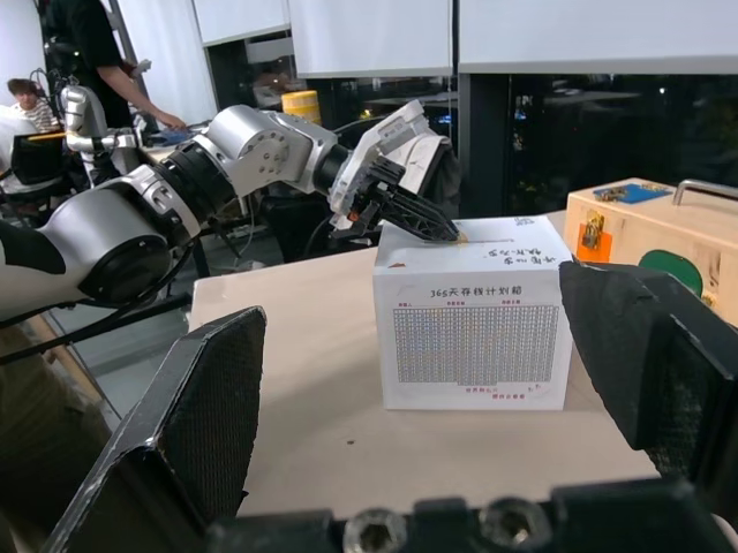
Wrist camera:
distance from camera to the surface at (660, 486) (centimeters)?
4.6
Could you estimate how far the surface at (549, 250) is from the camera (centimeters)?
36.8
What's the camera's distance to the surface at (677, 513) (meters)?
0.043
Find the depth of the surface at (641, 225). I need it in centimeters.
47.6
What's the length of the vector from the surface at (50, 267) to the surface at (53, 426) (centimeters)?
46.0
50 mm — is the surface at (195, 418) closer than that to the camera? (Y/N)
N
